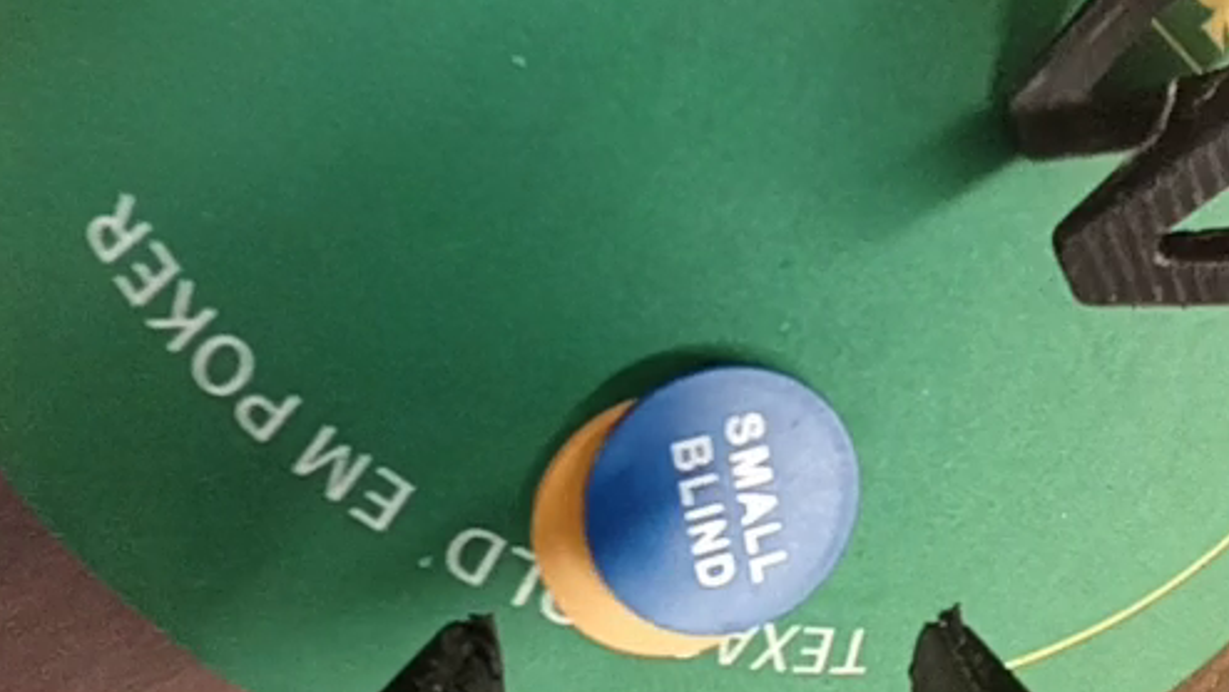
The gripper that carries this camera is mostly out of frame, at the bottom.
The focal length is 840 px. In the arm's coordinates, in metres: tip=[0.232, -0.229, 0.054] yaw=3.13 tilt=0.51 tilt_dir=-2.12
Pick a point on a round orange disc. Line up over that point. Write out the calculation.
Round orange disc: at (575, 573)
Where the gripper would land: (642, 551)
Offset right in the image ≈ -0.011 m
Offset up in the image ≈ -0.004 m
Image right, in the arm's axes = (cos(yaw), sin(yaw)) = (cos(3.13), sin(3.13)) = (-1.000, 0.012)
Image up, in the arm's axes = (-sin(yaw), cos(yaw)) = (-0.012, -1.000)
Move = offset right × image right + offset up × image up = -0.011 × (-1.000, 0.012) + (-0.004) × (-0.012, -1.000) = (0.011, 0.004) m
Goal = tip + move = (0.232, -0.229) + (0.011, 0.004) = (0.243, -0.225) m
Distance to move = √(0.011² + 0.004²) = 0.012 m
Already lined up (within 0.02 m)? 0.012 < 0.02, so yes
